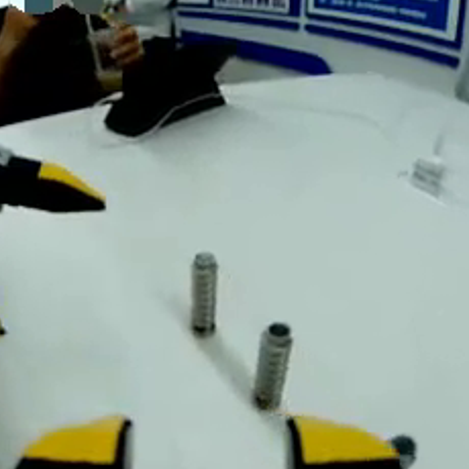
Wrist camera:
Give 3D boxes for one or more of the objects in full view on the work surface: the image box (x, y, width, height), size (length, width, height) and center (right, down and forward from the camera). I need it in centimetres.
- metal spring: [253, 322, 39, 88]; [1.4, 0.9, 5.4]; [2.0, 7.1, 21.5] cm

